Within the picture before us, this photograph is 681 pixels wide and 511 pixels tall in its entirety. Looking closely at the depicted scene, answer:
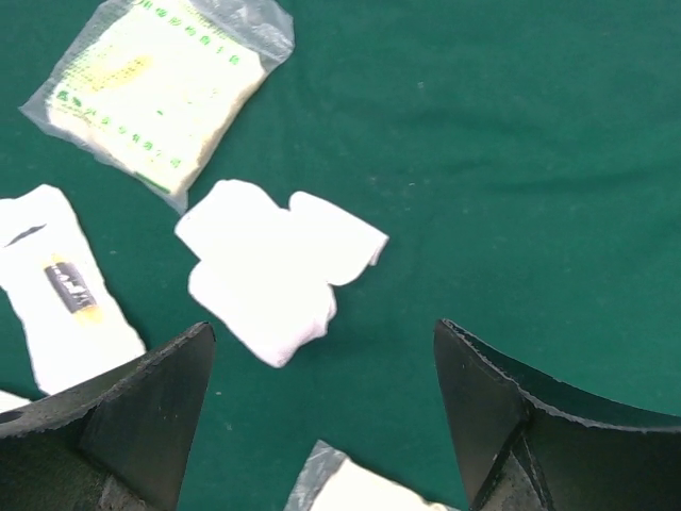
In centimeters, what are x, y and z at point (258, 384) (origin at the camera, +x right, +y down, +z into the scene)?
(-4.8, 6.7, 22.2)

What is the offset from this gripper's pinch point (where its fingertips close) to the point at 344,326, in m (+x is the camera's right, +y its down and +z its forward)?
(0.006, 0.013, 0.081)

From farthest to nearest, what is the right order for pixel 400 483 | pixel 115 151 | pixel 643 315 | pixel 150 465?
pixel 643 315
pixel 400 483
pixel 115 151
pixel 150 465

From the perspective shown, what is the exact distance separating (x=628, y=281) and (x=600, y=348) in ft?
0.146

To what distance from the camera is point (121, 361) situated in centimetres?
21.1

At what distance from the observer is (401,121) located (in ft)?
0.783

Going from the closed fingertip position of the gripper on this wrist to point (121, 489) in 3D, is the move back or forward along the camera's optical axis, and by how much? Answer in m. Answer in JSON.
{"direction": "back", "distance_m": 0.065}

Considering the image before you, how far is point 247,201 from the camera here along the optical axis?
0.220 meters

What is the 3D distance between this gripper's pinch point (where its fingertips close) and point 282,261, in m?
0.082

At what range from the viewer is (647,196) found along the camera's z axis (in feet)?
0.829

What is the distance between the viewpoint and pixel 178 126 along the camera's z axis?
20.6 centimetres

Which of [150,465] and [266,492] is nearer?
[150,465]

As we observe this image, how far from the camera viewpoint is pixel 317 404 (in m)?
0.225

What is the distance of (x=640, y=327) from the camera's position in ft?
0.812

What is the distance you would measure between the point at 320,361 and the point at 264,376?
3.1cm

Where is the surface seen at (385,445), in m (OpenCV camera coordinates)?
(0.021, 0.103, 0.227)

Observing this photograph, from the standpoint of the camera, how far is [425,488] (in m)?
0.228

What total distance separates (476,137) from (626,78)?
0.107m

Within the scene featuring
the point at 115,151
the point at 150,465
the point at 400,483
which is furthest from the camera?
the point at 400,483

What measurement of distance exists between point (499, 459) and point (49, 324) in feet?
0.720

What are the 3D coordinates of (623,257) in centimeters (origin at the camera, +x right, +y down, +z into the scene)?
(16.7, -0.1, 24.9)

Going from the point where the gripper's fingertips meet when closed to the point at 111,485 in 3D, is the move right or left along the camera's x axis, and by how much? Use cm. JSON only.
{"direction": "left", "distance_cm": 3.8}

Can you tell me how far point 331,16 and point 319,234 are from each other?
0.130 metres

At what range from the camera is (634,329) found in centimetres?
24.7

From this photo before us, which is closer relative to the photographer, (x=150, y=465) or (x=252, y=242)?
(x=150, y=465)

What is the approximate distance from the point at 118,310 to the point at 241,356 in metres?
0.067

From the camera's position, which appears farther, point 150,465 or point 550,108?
point 550,108
